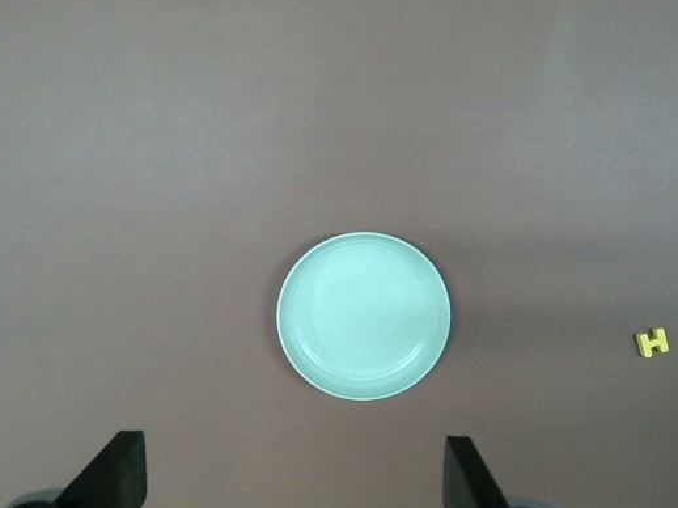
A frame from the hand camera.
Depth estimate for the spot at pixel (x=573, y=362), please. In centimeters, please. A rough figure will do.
approximately 62 cm
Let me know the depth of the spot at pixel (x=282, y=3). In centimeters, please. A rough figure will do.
approximately 56 cm
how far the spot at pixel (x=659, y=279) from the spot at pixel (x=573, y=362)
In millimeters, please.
approximately 141 mm
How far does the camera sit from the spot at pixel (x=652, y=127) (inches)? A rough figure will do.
approximately 23 in
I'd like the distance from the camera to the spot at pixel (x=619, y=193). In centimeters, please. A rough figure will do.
approximately 60 cm
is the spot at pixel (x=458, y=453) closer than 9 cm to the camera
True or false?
false
